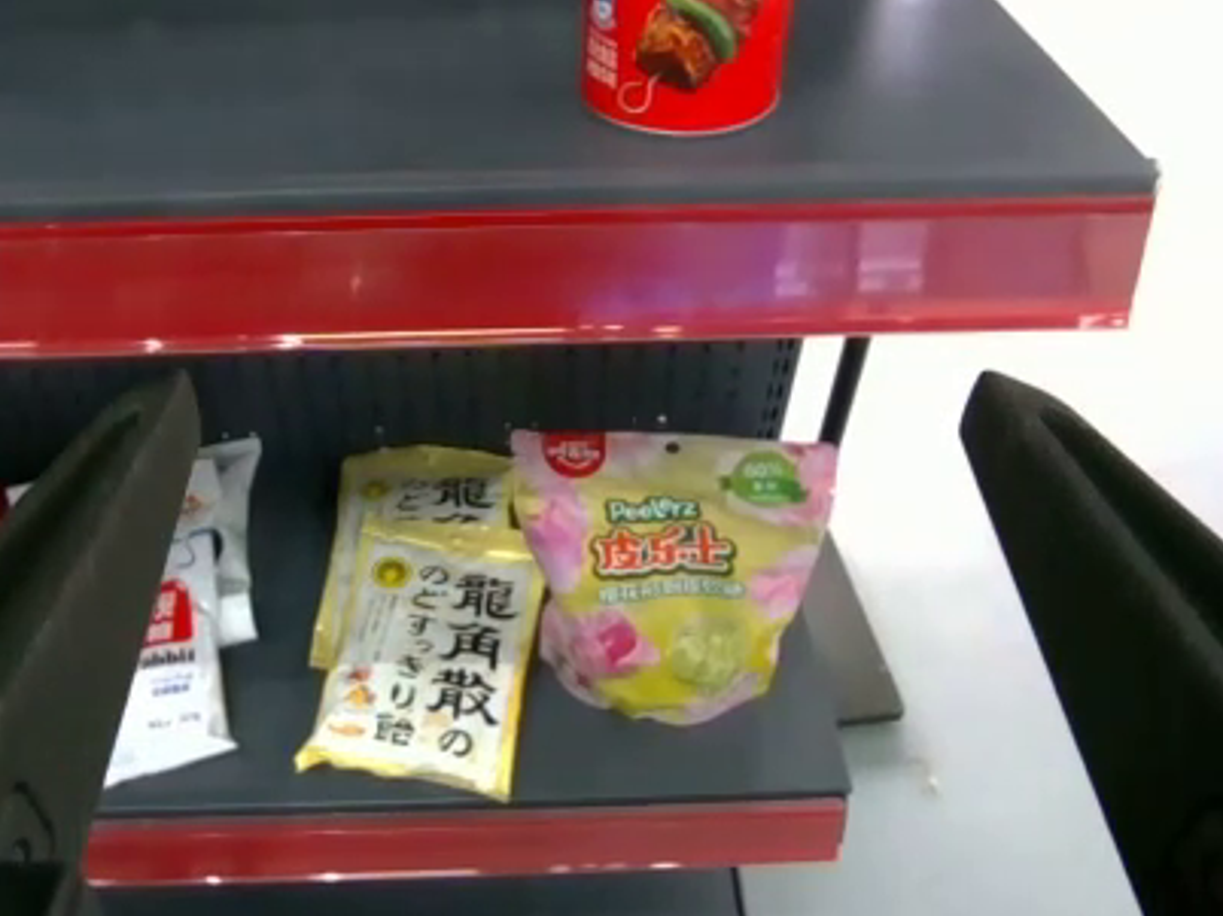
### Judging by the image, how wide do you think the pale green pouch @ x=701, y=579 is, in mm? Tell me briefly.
153 mm or so.

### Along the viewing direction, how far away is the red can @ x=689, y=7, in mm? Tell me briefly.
282 mm, roughly.

